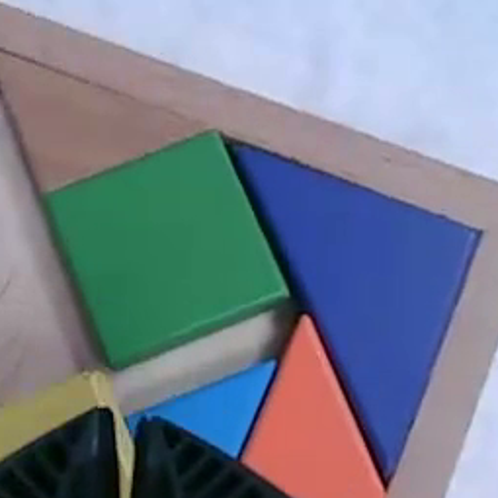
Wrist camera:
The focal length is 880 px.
- Depth to the green square near (163, 241), please. In inches, please. A rough figure will do.
- 6 in
- narrower than 0.8 in, the green square near (163, 241)?
- nope
